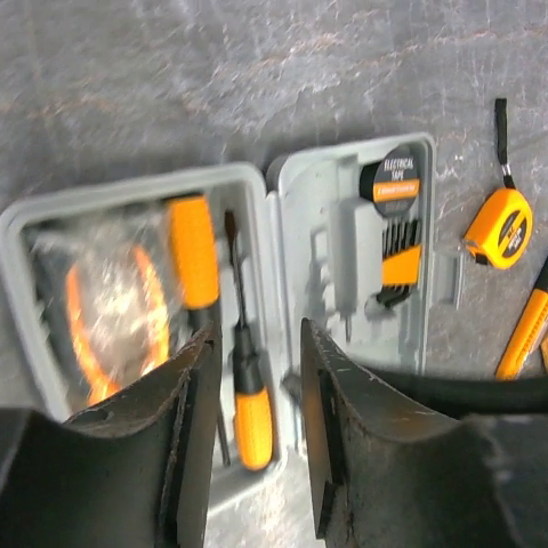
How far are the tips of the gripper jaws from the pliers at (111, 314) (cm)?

8.3 cm

